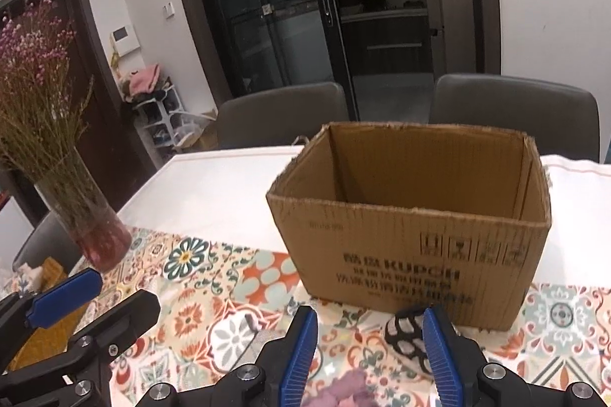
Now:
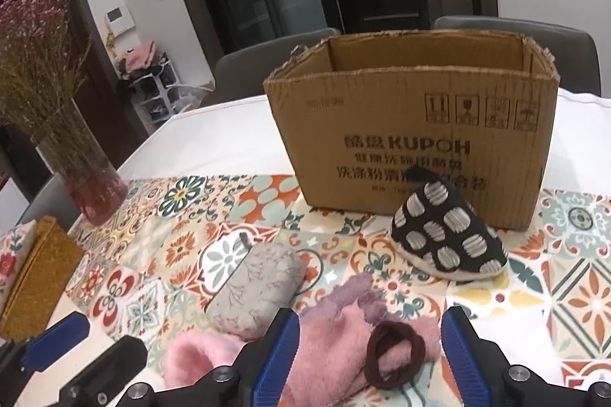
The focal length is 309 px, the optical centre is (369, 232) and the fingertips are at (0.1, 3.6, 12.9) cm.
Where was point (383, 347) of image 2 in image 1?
out of view
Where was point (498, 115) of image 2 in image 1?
[488, 254]
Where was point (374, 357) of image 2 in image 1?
out of view
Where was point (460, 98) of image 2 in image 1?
[453, 239]
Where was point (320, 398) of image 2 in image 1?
out of view
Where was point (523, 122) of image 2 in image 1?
[511, 260]
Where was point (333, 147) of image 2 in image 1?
[332, 259]
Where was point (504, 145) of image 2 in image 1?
[491, 276]
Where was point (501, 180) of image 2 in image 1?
[487, 299]
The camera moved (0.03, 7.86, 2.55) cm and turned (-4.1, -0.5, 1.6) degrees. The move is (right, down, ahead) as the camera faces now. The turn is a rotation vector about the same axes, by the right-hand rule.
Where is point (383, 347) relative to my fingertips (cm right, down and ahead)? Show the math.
Match in image 1: out of view, so can't triangulate
Depth by eye ≈ 20.7 cm
Right of the camera ≈ 1.0 cm
Down from the camera ≈ 8.1 cm
Offset = (right, down, depth) - fingertips = (1.0, 8.1, 20.7) - (0.1, 3.6, 12.9) = (0.9, 4.5, 7.8) cm
Is that point where the fingertips would close? no
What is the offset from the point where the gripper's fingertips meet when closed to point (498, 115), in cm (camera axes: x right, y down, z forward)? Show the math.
Match in image 1: (488, 254)
Lens distortion: too large to triangulate
Depth by eye ≈ 18.7 cm
Right of the camera ≈ 8.8 cm
Down from the camera ≈ -8.0 cm
Offset = (right, down, depth) - fingertips = (8.8, -8.0, 18.7) - (0.1, 3.6, 12.9) = (8.7, -11.6, 5.8) cm
Is that point where the fingertips would close? no
